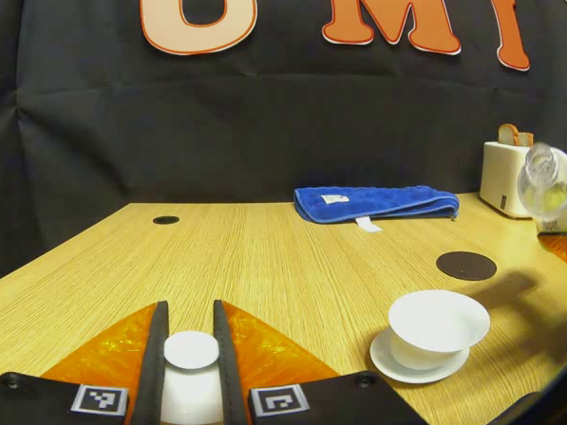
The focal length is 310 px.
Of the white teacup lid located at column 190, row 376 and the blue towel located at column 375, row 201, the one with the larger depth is the blue towel.
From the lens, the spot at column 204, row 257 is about 0.454 meters away.
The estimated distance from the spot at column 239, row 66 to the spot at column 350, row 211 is 0.432 meters.
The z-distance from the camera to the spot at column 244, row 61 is 0.604 meters.
